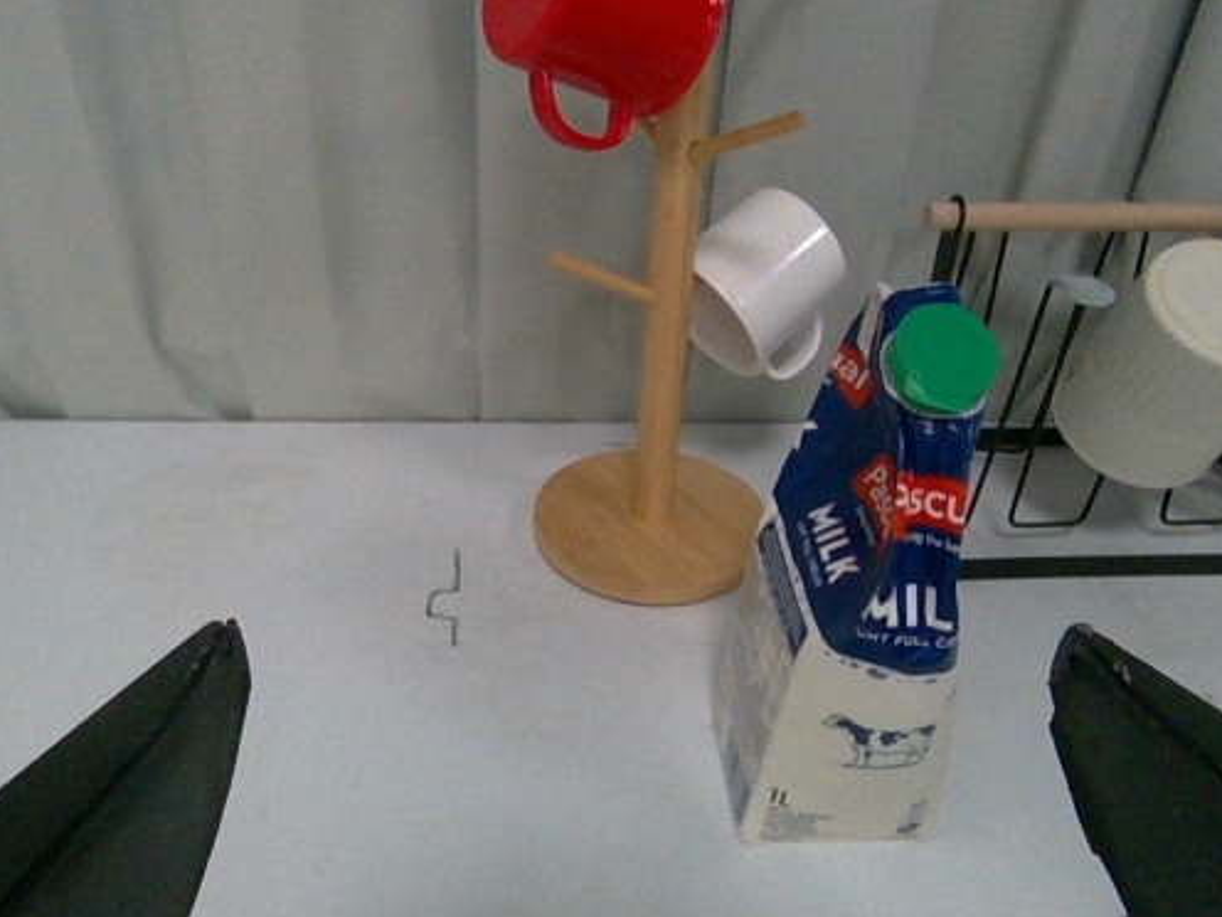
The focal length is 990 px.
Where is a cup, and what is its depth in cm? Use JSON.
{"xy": [769, 262], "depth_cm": 44.7}
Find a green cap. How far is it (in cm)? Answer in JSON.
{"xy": [944, 358], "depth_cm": 26.6}
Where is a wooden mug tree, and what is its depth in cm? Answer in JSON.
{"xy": [649, 526], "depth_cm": 50.9}
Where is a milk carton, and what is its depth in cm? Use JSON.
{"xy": [833, 686], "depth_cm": 30.3}
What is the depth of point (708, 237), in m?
0.463
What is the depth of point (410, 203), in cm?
51.5
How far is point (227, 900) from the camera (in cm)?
34.1
